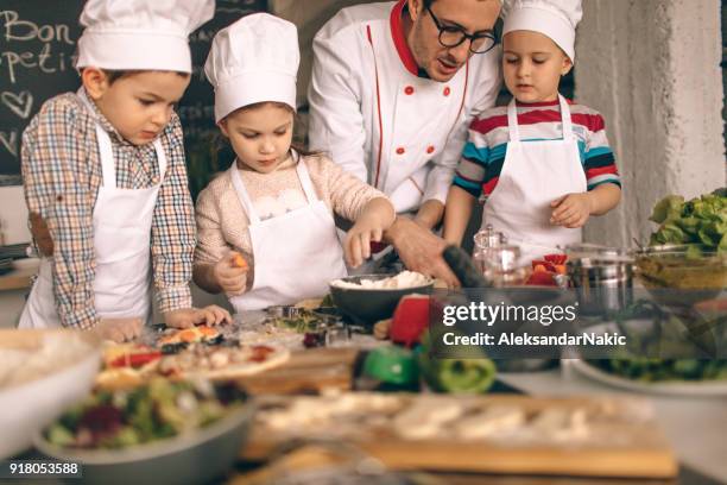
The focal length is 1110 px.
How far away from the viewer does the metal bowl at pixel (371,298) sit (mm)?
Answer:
Close to 1703 mm.
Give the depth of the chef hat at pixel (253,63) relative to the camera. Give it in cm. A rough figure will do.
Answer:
I'd estimate 207 cm.
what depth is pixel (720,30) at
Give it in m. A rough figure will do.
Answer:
I'd estimate 2.58 m.
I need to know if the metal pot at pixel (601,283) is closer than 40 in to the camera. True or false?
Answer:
False
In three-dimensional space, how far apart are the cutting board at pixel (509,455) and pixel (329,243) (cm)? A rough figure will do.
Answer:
It's about 110 cm.
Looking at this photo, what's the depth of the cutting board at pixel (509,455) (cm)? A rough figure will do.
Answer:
Depth: 117 cm.
